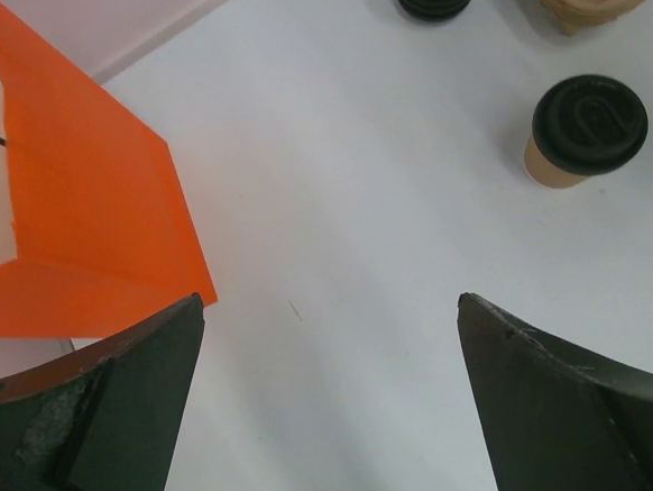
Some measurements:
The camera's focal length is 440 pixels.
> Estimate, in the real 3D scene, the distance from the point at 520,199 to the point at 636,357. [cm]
About 18.5 centimetres.
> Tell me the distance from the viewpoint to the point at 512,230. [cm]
44.6 centimetres, roughly.
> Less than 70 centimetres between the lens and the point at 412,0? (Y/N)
Y.
